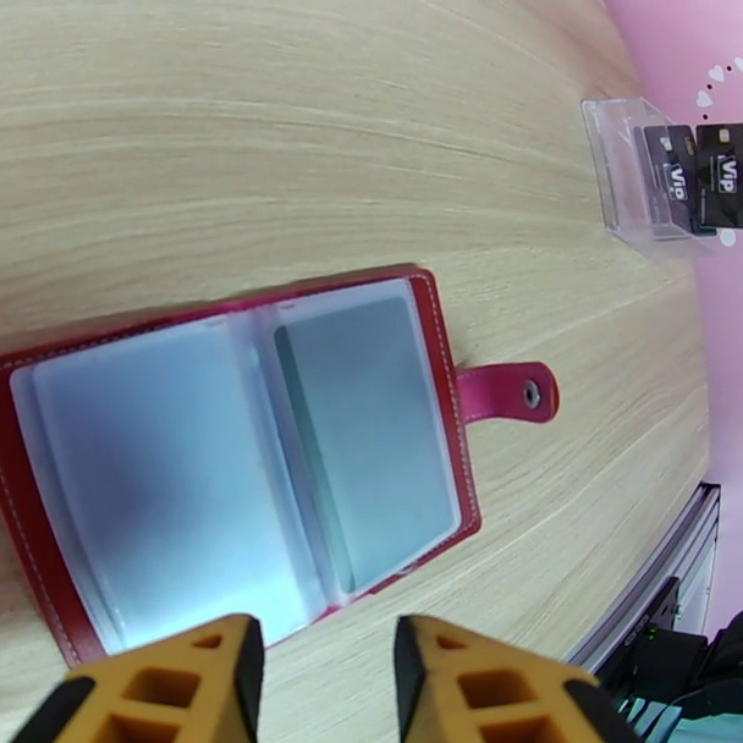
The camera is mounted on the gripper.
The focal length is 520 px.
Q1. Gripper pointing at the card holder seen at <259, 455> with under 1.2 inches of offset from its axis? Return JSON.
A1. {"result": true}

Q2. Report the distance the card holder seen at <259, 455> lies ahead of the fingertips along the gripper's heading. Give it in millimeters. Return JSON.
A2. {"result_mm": 57}

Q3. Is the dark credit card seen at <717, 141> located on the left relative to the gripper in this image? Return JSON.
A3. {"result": false}

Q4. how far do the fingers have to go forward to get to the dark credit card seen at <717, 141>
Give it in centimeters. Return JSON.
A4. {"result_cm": 24.0}

